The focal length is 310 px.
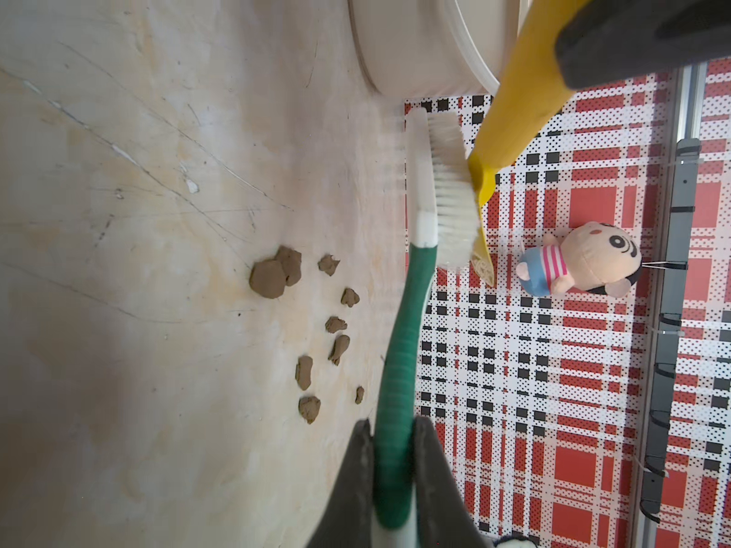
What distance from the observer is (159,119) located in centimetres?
15.4

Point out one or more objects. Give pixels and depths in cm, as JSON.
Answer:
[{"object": "green-and-white brush", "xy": [405, 332], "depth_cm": 9.8}]

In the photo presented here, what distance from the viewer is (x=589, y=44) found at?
0.056 m

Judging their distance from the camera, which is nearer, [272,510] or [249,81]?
[249,81]

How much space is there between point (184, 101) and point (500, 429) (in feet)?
2.379

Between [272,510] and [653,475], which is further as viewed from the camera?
[653,475]

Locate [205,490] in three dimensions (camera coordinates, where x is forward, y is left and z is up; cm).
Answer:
(18.5, 9.0, -11.5)

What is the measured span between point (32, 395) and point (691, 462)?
842 millimetres

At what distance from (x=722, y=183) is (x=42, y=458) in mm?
776

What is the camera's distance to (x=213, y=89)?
0.594 ft

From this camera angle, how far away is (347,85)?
34.2 centimetres

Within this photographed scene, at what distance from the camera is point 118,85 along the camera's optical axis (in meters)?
0.138

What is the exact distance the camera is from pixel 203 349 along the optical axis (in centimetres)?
18.1

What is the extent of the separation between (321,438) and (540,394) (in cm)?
49.6

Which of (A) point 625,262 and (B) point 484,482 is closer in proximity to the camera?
(A) point 625,262

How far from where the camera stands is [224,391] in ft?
0.642

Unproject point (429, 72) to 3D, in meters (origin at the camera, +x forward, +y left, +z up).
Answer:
(0.341, -0.074, 0.213)

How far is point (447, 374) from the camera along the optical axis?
0.675m
